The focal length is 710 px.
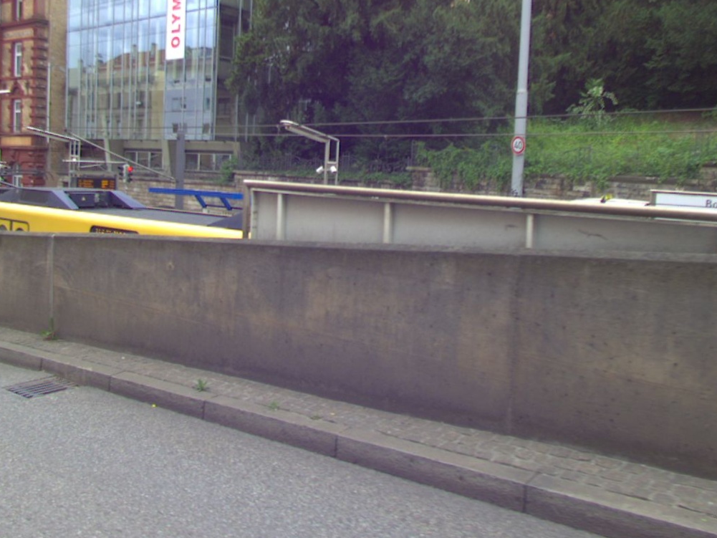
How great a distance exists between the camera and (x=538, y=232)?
432 cm

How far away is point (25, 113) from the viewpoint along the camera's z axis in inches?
1764

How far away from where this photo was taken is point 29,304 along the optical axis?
7.43 meters

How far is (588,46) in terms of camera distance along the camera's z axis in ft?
101

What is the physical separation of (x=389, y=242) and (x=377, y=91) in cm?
2366

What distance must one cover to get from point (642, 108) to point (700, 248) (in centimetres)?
3019

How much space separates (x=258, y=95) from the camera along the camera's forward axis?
3155cm

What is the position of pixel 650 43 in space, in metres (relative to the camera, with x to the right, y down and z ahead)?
(11.74, -8.87, 29.20)

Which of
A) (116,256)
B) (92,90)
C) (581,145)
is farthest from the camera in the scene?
(92,90)

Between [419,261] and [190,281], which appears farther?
[190,281]

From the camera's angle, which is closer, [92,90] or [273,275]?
[273,275]

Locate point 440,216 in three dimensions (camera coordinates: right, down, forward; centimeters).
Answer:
(54, -34, 475)

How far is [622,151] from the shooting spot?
23.5 metres

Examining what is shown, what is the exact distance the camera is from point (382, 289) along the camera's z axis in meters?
4.65

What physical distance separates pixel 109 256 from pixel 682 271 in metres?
4.79

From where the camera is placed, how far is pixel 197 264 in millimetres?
5779

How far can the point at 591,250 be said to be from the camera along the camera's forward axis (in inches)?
153

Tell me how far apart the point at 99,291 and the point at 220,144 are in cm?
3275

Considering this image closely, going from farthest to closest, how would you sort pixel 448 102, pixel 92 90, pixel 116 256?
pixel 92 90
pixel 448 102
pixel 116 256

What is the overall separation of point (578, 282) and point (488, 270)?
0.52 metres

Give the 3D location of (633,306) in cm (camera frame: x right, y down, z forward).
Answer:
(138, 18, 377)

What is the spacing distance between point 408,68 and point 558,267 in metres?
24.8

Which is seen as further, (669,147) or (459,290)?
(669,147)
